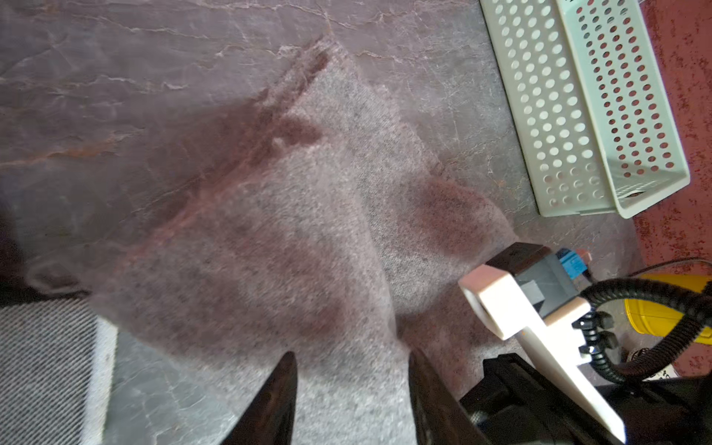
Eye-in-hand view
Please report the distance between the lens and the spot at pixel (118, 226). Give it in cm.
About 15.6 cm from the camera.
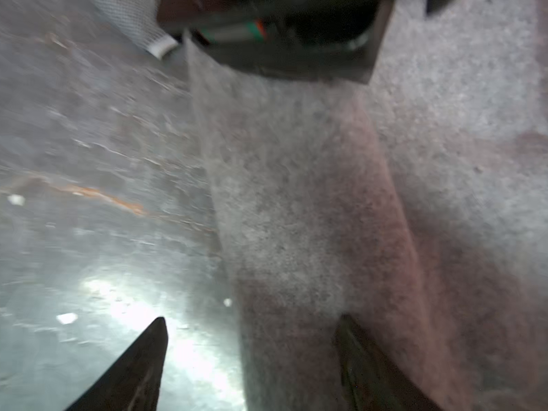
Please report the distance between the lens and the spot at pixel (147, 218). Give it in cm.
About 15.1 cm from the camera.
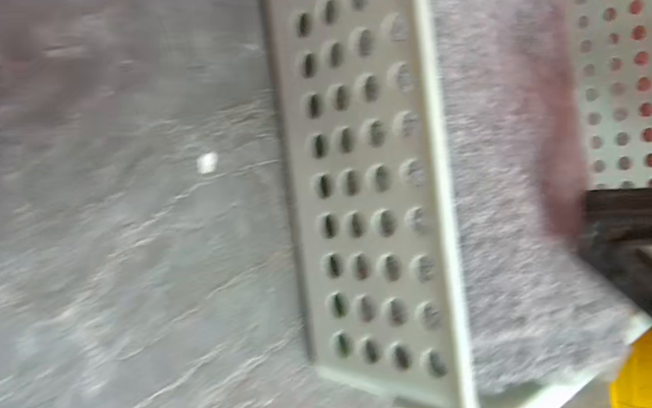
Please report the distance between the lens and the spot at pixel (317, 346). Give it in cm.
About 22.6 cm from the camera.
